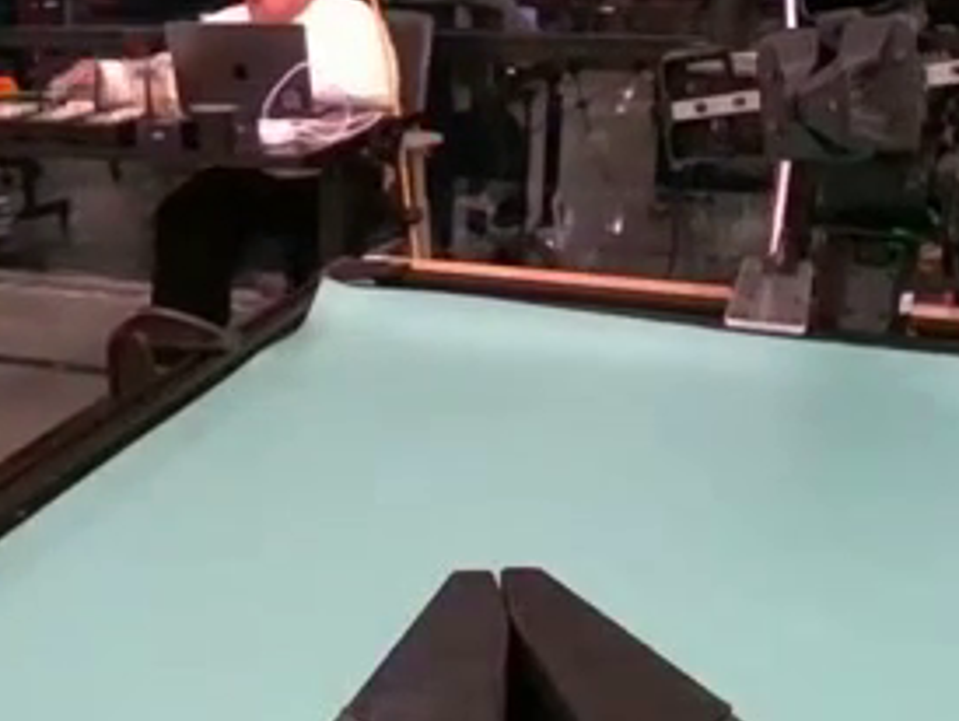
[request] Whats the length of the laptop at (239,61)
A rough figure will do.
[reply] 1 ft
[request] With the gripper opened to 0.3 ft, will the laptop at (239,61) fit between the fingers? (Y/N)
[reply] N
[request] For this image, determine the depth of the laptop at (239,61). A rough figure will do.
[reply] 8 ft
